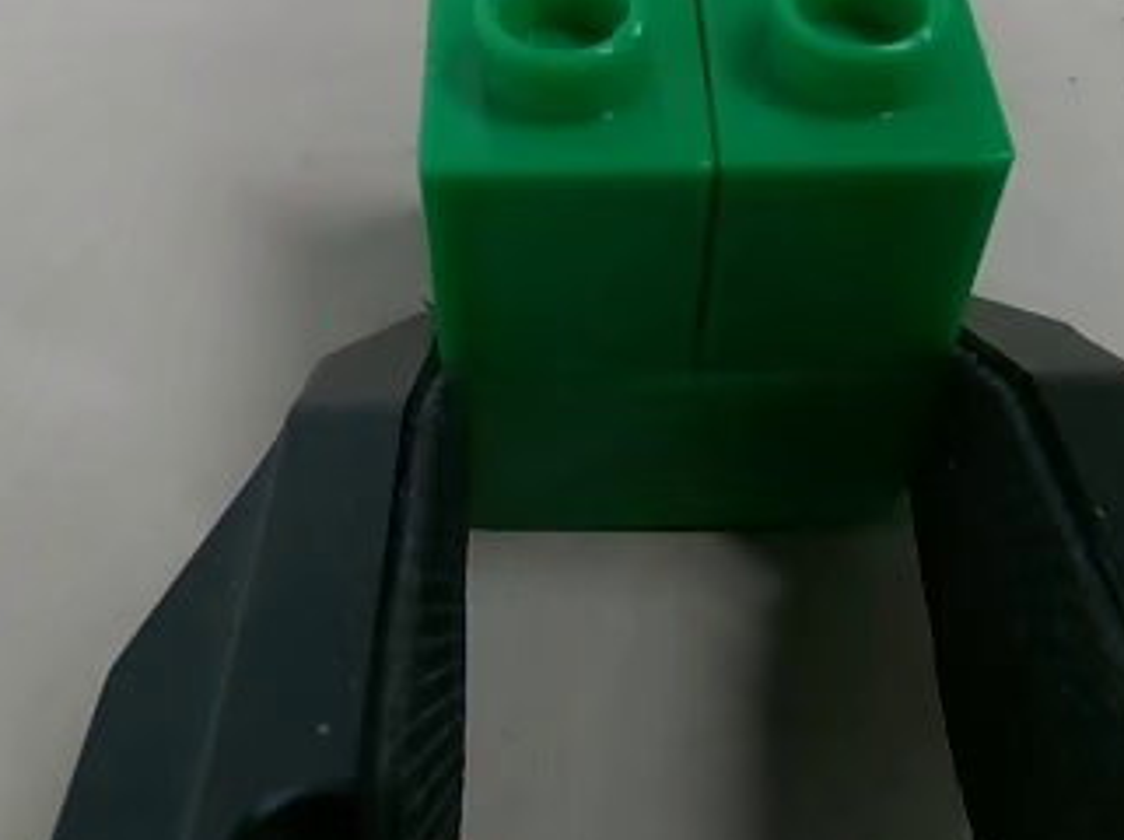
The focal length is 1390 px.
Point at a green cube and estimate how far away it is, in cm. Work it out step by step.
Location: (695, 152)
Edges: (421, 161), (1010, 161)
Span in the image = 1010 − 421 = 589 px
True span ≈ 3.3 cm
Distance = focal length × true span / span in the image = 1390 × 3.3 / 589 = 7.8 cm
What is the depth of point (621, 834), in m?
0.09
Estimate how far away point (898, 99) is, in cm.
7.8
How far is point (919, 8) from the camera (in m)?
0.08
